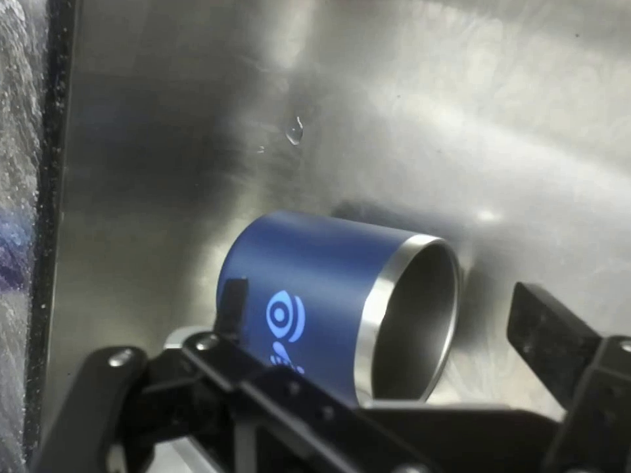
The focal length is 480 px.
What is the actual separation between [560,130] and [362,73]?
118 millimetres

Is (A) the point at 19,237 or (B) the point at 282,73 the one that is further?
(B) the point at 282,73

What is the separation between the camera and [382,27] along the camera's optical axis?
28.2 centimetres

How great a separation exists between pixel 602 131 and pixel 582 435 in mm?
182

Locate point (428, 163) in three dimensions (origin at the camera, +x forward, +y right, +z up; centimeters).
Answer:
(27.7, 6.4, 4.2)

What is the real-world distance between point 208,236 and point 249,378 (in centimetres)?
30.1

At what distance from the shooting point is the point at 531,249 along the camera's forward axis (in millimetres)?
246

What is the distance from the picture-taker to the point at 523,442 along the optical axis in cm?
8.8

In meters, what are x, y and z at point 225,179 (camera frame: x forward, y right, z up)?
(0.370, -0.070, 0.044)

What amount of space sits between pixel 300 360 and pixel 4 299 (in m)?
0.218

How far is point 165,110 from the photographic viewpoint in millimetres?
306

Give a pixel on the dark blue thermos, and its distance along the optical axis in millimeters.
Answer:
(321, 256), 245 millimeters

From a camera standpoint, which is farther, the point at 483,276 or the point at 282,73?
the point at 282,73

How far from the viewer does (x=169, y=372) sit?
111 mm

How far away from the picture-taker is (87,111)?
264mm

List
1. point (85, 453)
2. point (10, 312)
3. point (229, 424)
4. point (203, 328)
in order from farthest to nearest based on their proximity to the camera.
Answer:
point (203, 328) → point (10, 312) → point (229, 424) → point (85, 453)

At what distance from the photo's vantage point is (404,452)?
73 mm

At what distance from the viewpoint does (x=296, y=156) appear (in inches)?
13.40
